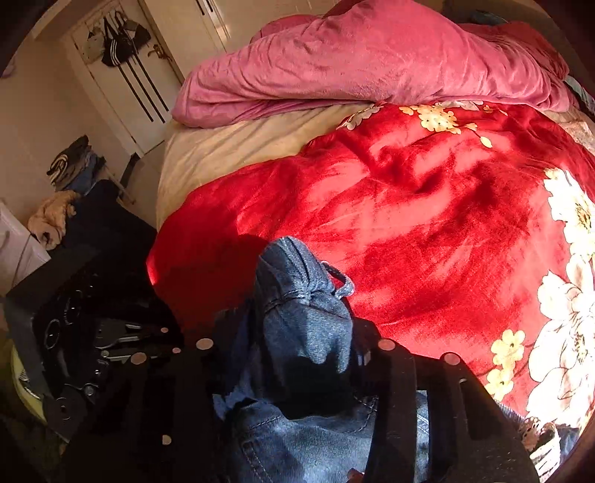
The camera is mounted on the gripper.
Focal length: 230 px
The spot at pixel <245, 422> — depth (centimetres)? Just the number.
9.7
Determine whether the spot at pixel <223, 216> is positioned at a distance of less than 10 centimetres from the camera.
No.
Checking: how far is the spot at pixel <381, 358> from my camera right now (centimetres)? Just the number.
7.3
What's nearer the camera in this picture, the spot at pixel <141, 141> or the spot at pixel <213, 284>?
spot at pixel <213, 284>
